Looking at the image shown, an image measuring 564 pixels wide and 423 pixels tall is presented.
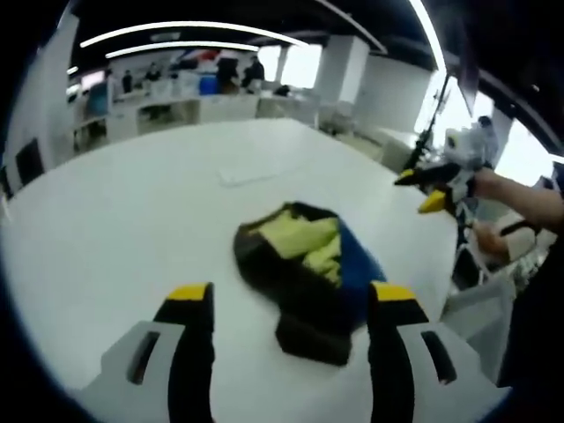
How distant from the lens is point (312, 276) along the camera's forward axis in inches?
10.00

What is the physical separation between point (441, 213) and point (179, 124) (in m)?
3.961

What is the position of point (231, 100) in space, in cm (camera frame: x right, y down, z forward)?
(-71.2, -130.6, 195.9)

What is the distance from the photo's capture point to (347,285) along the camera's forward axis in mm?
243

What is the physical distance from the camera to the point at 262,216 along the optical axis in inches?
15.68

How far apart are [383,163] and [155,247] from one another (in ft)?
8.171

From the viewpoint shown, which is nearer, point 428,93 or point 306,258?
point 306,258

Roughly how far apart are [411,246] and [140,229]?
635 millimetres

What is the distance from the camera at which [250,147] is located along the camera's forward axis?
2.228 feet

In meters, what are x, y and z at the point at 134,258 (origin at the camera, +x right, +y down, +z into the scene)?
(-0.274, 0.092, 0.237)

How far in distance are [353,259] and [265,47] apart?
622.2 centimetres

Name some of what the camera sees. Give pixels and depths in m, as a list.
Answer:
- strip (251, 176): 0.515 m
- crumpled garment (307, 263): 0.274 m
- white table (132, 203): 0.331 m

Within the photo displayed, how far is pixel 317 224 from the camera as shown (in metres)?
0.315

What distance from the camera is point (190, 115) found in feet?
6.993

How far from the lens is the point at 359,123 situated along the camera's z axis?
4.367 metres

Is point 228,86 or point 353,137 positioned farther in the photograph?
point 353,137

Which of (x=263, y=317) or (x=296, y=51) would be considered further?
(x=296, y=51)

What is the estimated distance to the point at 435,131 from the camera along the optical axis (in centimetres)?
72.9
